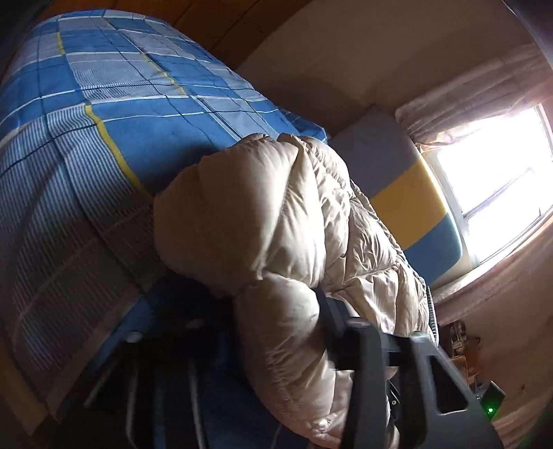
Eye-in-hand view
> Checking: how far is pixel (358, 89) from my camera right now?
1078 mm
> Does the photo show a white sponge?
no
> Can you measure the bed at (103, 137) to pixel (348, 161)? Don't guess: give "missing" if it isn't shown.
1055 mm
